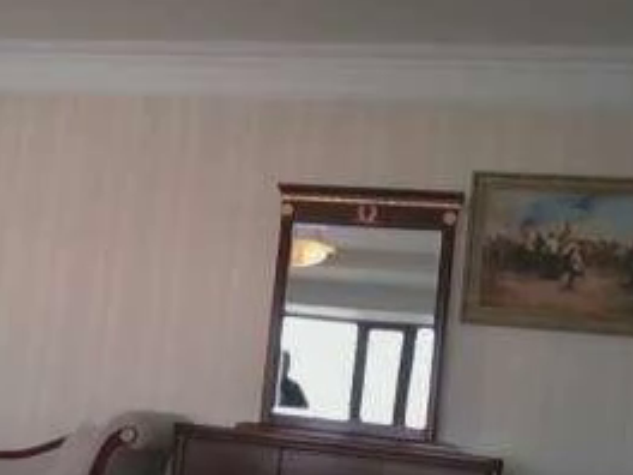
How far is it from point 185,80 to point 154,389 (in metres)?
1.34

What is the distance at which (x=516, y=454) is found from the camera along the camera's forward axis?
3.63 meters

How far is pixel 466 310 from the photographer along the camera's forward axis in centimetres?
376.4

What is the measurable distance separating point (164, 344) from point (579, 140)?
72.15 inches

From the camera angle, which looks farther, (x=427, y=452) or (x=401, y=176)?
(x=401, y=176)

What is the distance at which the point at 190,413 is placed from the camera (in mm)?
3814

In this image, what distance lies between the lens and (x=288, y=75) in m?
4.07

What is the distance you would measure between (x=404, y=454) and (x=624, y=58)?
1.78 m

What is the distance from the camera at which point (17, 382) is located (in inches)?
155.43

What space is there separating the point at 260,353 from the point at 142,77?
1.32 metres

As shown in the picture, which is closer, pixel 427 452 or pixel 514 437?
pixel 427 452

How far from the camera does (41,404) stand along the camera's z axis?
3.91 m

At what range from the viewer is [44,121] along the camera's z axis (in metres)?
4.18

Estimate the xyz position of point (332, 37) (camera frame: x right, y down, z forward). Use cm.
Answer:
(5.0, -79.3, 392.0)

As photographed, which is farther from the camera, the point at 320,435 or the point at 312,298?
the point at 312,298

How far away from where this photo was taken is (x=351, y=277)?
3.82 m

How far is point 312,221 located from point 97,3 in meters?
1.21

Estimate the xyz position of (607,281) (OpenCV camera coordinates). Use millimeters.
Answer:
(1091, 177, 3721)

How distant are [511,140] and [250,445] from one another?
159.9cm

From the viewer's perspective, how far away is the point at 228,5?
3706 mm

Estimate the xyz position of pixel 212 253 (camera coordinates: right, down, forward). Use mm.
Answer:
(-442, 68, 3955)
